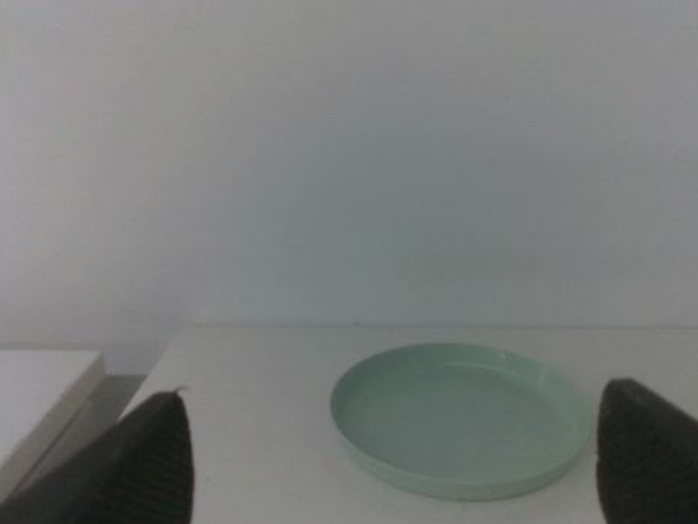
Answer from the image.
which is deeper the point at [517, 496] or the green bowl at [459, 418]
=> the green bowl at [459, 418]
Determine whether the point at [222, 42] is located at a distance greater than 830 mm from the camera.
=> nope
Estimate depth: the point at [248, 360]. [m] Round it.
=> 0.60 m
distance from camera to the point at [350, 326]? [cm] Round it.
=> 66 cm
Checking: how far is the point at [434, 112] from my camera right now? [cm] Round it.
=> 59 cm
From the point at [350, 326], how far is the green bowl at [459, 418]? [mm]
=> 190 mm
